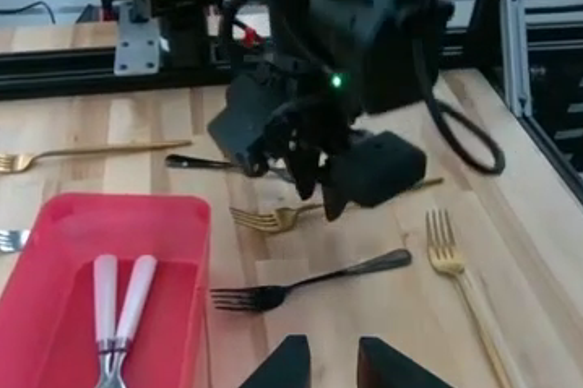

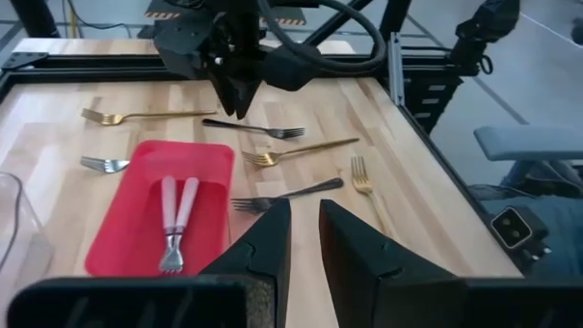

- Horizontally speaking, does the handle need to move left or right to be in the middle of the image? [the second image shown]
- right
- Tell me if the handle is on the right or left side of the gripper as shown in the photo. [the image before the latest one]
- left
